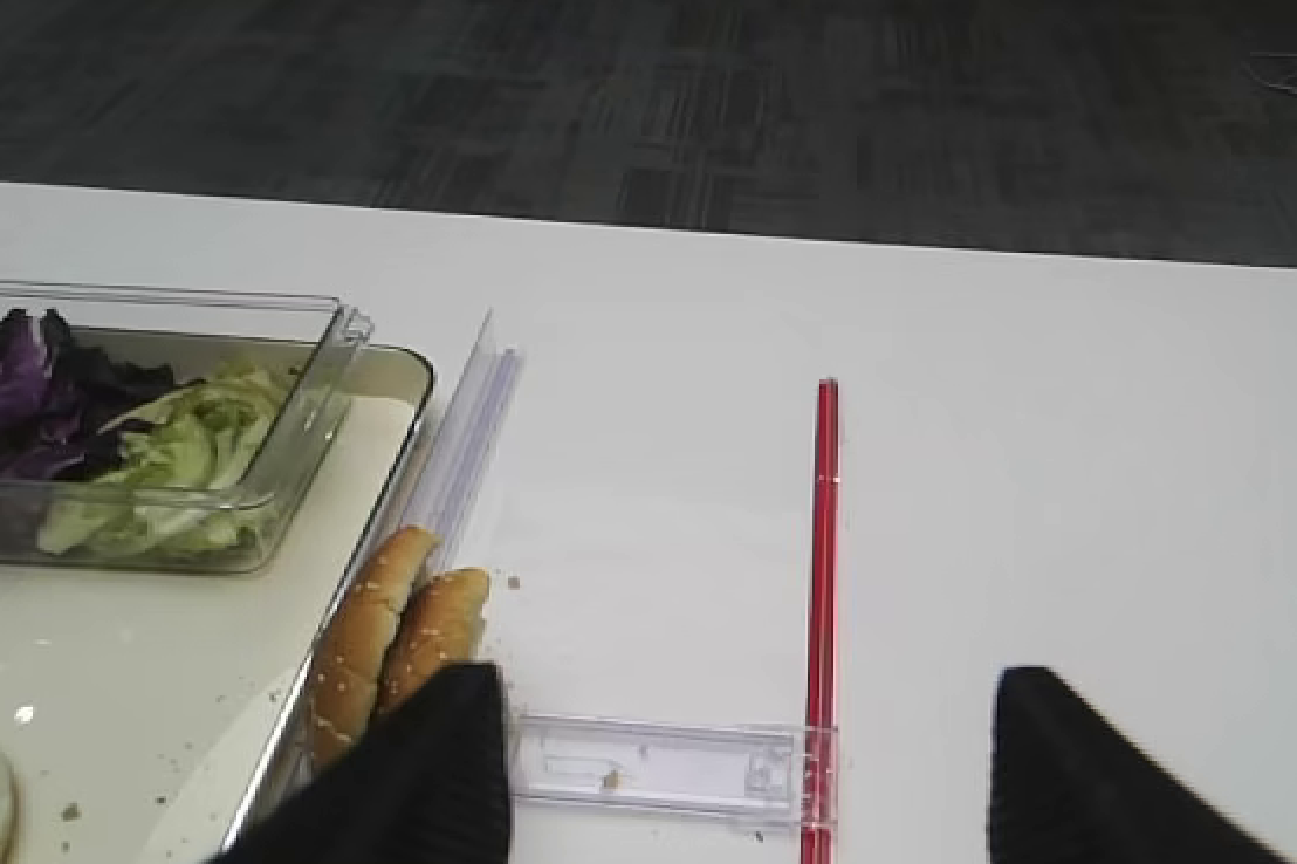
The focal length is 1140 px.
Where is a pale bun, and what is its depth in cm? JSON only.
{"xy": [361, 631], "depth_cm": 34.2}
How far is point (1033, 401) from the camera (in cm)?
57.5
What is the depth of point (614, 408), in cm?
55.6
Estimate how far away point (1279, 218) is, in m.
1.771
